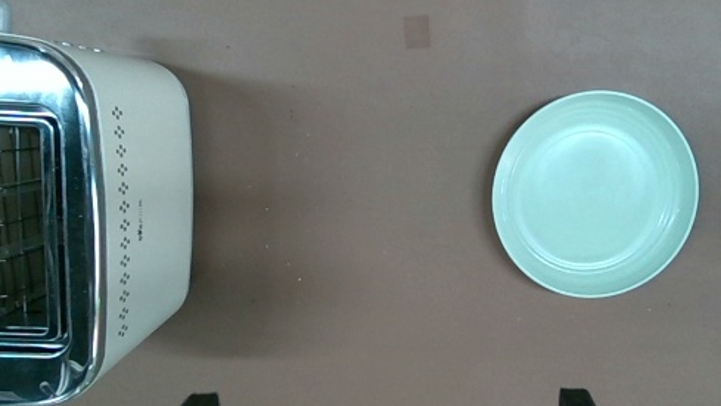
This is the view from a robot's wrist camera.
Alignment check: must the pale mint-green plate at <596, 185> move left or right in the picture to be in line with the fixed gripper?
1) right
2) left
2
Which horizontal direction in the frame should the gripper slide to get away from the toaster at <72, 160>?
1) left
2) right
2
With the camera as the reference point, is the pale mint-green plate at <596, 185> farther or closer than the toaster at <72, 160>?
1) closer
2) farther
2
